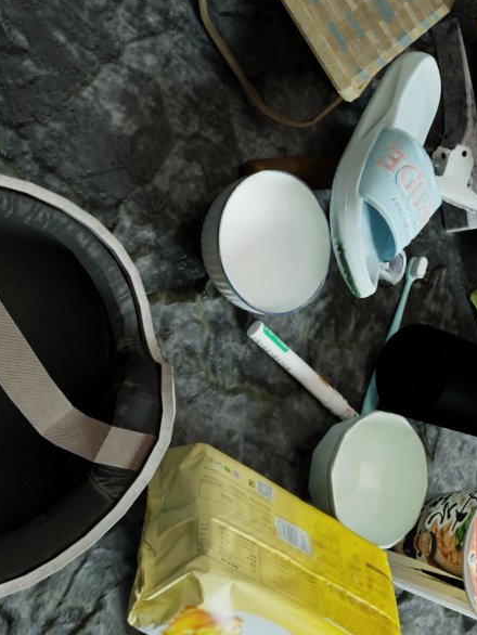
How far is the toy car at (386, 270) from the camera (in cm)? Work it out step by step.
Edges: (335, 258), (406, 267)
True size ≈ 6.8 cm
Size in the image = √((406 − 335)² + (267 − 258)²) = 72 px
Focal length ≈ 990 px
Distance = focal length × true size ÷ size in the image = 990 × 6.8 ÷ 72 = 93.5 cm
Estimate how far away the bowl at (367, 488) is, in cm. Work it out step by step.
Edges: (381, 411), (382, 548)
True size ≈ 12.1 cm
Size in the image = √((382 − 381)² + (548 − 411)²) = 137 px
Distance = focal length × true size ÷ size in the image = 990 × 12.1 ÷ 137 = 87.4 cm
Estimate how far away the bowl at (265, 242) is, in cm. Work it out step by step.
Edges: (267, 170), (267, 316)
True size ≈ 12.0 cm
Size in the image = 316 − 170 = 146 px
Distance = focal length × true size ÷ size in the image = 990 × 12.0 ÷ 146 = 81.4 cm
